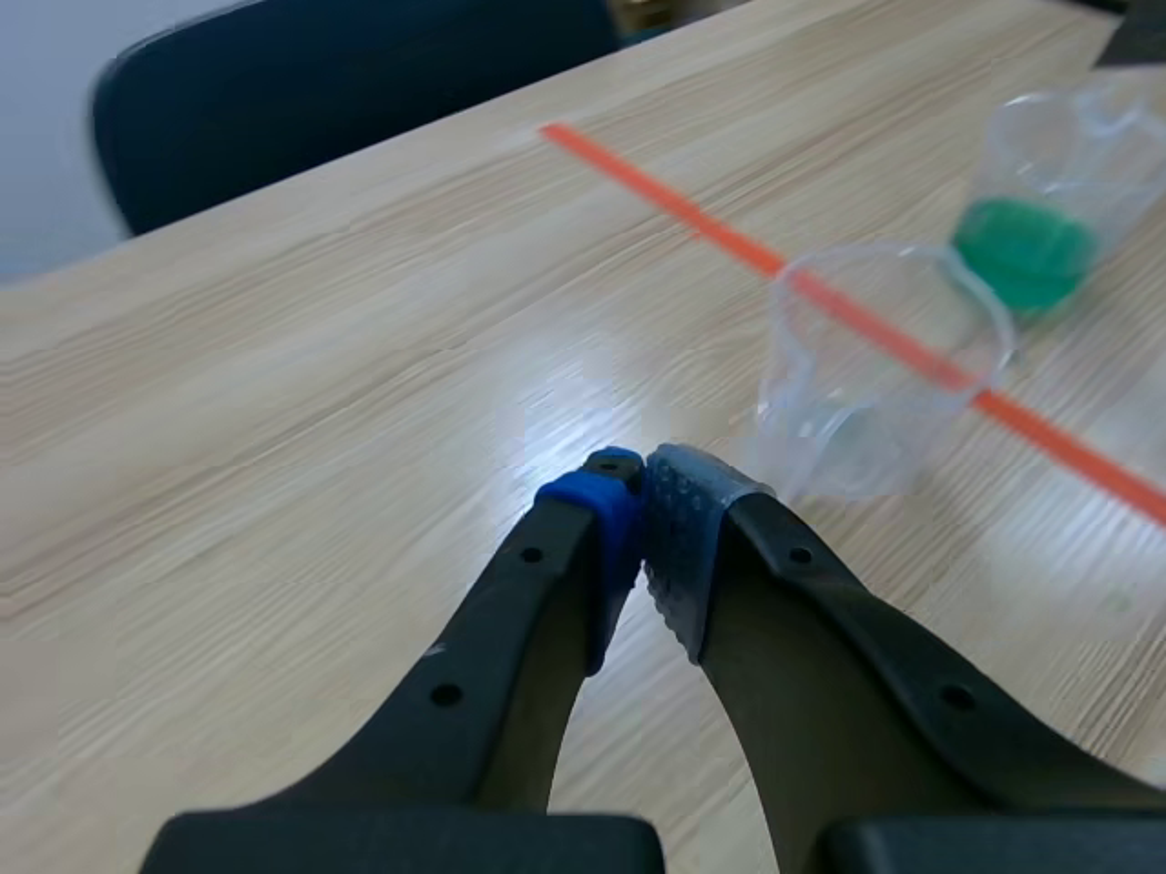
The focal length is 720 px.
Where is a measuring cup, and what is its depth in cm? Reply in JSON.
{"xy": [840, 381], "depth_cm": 37.4}
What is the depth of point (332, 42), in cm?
52.7
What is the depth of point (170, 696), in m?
0.283
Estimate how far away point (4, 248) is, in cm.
55.9
